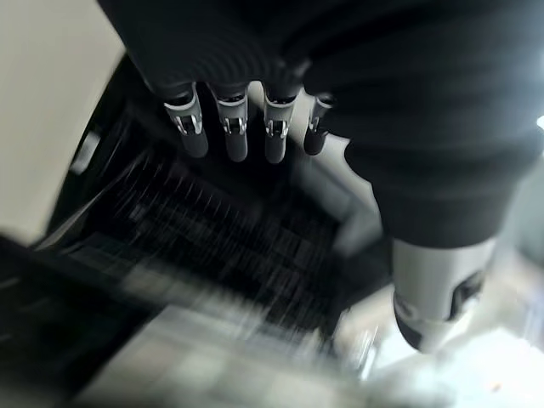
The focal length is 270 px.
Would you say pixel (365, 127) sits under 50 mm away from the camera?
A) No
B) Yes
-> A)
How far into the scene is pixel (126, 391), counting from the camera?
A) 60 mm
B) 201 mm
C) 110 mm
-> B)
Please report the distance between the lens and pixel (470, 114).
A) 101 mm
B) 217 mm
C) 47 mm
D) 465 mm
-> C)
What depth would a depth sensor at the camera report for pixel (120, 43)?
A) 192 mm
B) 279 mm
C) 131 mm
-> B)
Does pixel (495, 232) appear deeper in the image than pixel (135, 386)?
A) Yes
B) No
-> B)
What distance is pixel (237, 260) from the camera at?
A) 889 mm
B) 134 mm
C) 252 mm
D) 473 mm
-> D)
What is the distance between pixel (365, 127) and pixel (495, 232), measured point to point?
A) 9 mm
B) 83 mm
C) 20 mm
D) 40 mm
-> D)
